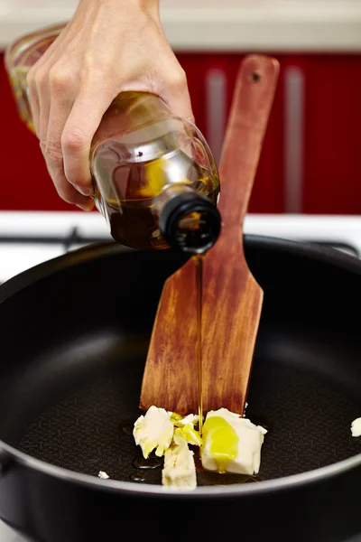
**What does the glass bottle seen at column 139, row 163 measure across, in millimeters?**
74

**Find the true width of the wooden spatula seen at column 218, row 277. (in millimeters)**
64

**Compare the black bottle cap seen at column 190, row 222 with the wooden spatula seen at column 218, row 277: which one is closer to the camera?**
black bottle cap

